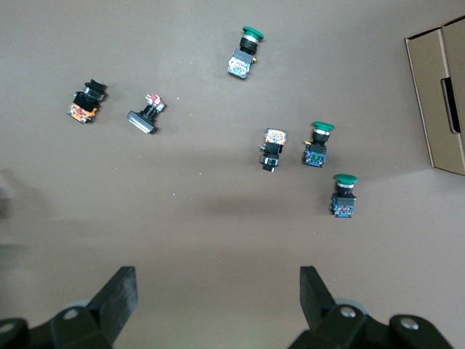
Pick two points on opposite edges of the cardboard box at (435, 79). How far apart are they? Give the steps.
Physical size ≈ 24.0 cm
Endpoints: (435, 28), (435, 166)
Size in the image = 166 − 28 = 138 px
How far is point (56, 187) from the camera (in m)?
0.557
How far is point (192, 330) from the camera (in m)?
0.628
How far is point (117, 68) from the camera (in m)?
0.503
